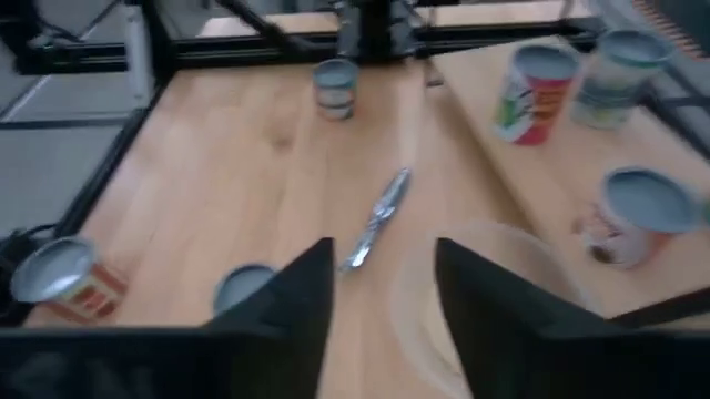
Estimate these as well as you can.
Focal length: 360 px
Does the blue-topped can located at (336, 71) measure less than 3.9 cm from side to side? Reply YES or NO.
NO.

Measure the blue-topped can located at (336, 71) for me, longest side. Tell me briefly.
Approximately 8.2 cm.

